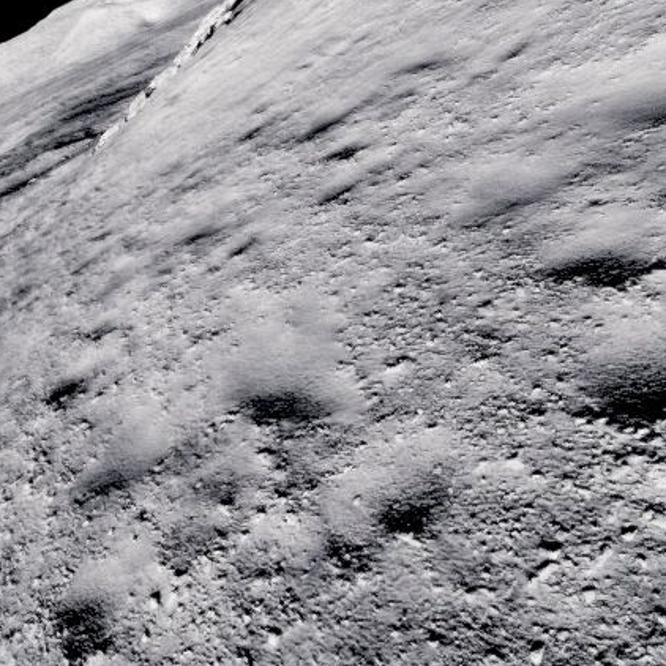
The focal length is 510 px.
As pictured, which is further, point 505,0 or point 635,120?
point 505,0

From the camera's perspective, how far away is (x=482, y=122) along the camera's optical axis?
5653 mm

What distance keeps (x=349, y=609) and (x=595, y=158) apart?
3888 millimetres

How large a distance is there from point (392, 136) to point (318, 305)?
9.94 ft

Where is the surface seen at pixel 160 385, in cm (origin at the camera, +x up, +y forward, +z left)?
(-52, 496, 174)

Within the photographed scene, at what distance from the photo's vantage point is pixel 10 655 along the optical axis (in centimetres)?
346

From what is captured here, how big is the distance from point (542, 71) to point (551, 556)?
17.2 ft

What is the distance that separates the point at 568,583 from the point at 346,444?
1.39 metres

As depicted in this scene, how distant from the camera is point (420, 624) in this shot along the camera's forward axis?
2.52 m

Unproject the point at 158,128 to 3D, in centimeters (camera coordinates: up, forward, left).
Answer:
(598, 1372, 509)

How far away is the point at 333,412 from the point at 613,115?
368 cm

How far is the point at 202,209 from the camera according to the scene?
25.8ft

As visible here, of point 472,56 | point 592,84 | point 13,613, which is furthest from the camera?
point 472,56

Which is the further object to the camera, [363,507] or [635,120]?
[635,120]

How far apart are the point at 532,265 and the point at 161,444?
3.28 metres

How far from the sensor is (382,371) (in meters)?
3.70

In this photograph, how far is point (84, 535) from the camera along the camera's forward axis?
396 cm

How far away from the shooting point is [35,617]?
11.8ft

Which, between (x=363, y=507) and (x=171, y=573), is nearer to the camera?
(x=363, y=507)

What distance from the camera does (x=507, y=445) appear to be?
294 centimetres

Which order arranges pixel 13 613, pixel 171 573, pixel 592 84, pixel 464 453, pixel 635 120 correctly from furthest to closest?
pixel 592 84 > pixel 635 120 > pixel 13 613 > pixel 171 573 > pixel 464 453

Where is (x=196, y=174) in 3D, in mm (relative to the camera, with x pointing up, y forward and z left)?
(3076, 9244, 2639)

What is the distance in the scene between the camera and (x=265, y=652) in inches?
107
